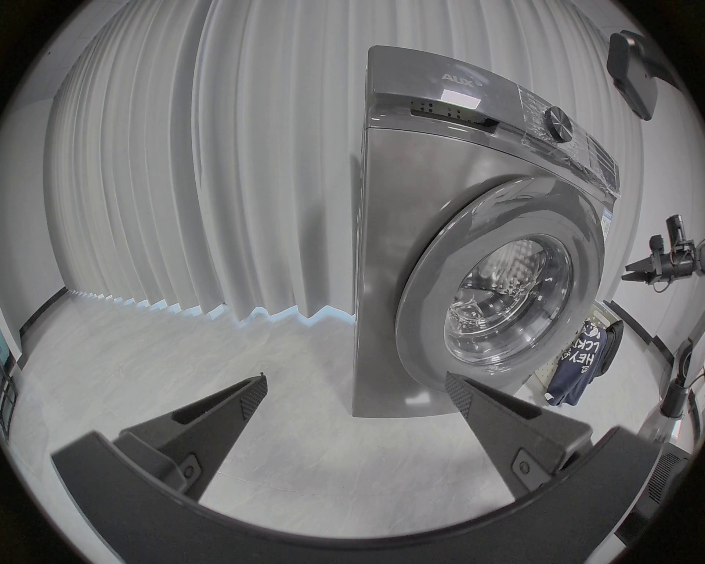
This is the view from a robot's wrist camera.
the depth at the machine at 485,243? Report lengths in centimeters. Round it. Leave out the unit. 23
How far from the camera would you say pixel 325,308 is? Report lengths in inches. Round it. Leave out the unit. 42
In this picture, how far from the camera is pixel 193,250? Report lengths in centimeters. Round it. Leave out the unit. 78
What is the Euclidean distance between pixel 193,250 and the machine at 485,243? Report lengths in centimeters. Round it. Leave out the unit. 112
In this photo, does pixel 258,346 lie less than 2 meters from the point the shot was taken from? yep
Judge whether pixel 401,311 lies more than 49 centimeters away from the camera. nope
